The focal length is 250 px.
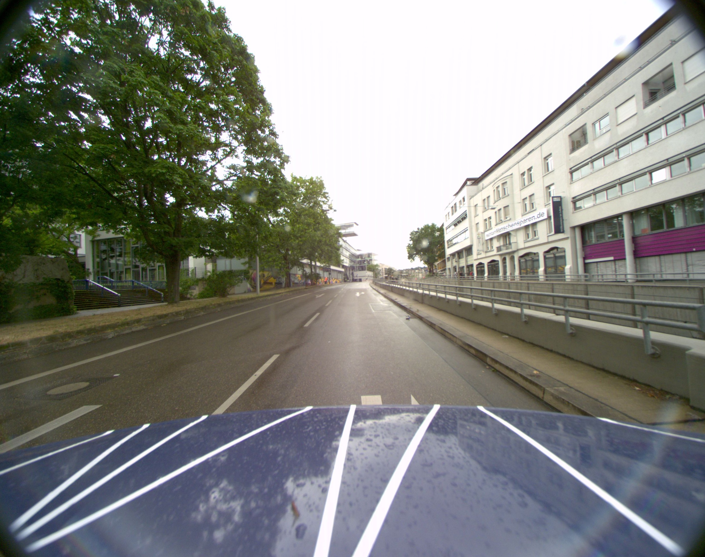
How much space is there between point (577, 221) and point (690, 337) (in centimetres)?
2140

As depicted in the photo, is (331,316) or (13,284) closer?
(331,316)

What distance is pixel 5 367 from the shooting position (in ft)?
17.5

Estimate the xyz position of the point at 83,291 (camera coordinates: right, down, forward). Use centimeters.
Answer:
(-2181, 80, 1997)

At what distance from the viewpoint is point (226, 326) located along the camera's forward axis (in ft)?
31.4

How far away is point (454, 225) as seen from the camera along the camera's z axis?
178ft

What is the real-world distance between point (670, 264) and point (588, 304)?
46.3ft

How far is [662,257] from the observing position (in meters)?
18.9

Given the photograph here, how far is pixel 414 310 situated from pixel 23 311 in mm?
20005

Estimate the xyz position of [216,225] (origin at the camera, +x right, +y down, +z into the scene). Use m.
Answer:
(-10.18, -4.14, 18.38)

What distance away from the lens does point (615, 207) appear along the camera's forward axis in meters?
21.2

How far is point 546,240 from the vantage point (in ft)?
95.2

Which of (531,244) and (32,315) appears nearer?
(32,315)

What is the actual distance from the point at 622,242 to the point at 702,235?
4995mm

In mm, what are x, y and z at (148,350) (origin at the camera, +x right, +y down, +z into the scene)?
(-5345, 1807, 6430)

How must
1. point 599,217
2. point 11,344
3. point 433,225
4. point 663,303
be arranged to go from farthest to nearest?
point 433,225 → point 599,217 → point 663,303 → point 11,344

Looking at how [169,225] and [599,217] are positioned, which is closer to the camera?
[169,225]

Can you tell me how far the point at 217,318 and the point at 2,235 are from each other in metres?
6.56

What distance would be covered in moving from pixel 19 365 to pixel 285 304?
11.9 m

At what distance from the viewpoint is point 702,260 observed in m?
16.8

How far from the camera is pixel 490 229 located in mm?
40296

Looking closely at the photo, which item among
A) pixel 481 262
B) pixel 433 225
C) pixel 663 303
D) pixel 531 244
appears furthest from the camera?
pixel 433 225

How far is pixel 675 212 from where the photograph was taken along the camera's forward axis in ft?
60.0
